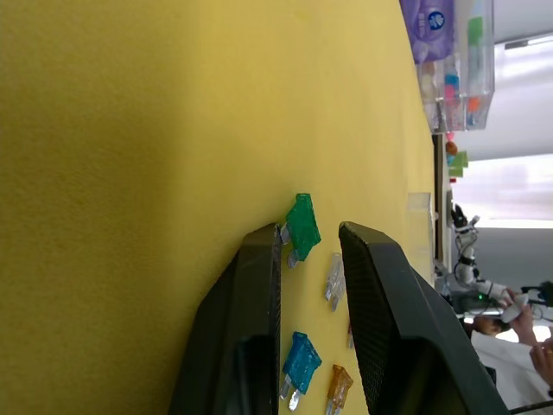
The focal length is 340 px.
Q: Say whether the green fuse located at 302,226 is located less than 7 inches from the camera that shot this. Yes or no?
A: Yes.
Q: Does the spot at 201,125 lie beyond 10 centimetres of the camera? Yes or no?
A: No.
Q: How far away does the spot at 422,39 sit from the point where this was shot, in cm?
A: 46.7 centimetres.
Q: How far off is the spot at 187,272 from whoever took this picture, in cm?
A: 7.0 centimetres.
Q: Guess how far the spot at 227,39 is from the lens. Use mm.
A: 85 millimetres.
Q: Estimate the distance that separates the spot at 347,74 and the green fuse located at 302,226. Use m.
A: 0.096 metres.
